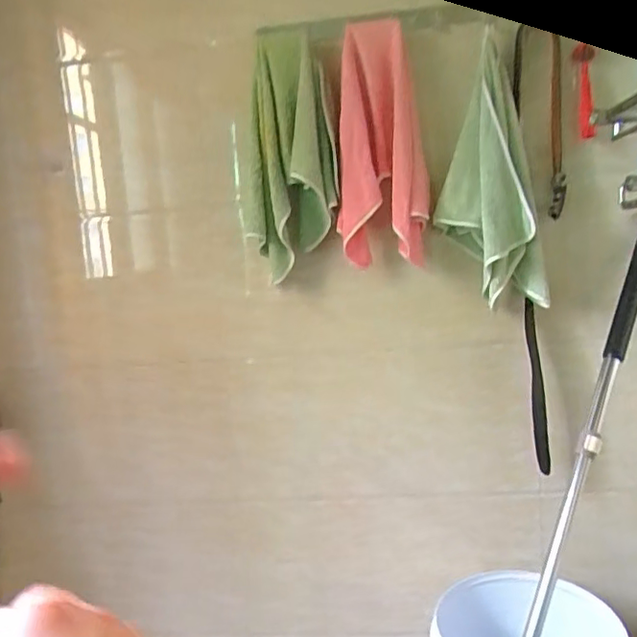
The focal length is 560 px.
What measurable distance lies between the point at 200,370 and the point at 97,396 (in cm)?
22.0

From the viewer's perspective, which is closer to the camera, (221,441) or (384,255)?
(384,255)

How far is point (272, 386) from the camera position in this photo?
3.569 ft

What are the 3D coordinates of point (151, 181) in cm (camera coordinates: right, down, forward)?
(-32.4, -26.5, 107.6)

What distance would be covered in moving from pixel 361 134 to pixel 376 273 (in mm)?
272

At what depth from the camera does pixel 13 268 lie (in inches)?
43.27

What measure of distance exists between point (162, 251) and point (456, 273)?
57.4 cm

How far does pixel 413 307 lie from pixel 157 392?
1.780ft

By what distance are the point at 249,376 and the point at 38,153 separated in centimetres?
59.2

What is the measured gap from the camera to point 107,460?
1.160 metres

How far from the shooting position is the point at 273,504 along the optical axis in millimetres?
1138

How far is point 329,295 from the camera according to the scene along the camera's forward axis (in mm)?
1054

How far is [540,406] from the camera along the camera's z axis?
1041mm

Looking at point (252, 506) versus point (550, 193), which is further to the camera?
point (252, 506)

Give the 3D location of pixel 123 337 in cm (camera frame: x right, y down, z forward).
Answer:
(-39.9, 3.8, 113.6)

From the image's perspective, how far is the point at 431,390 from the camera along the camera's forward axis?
3.475 feet

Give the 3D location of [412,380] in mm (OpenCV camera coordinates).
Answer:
(178, 118, 1058)

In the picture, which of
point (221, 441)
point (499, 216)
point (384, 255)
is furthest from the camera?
point (221, 441)

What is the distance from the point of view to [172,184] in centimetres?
105.3

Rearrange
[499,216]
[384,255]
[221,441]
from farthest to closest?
[221,441]
[384,255]
[499,216]

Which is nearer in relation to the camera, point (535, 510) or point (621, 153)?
point (621, 153)

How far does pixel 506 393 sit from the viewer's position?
41.02 inches

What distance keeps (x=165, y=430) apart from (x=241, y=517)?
239mm
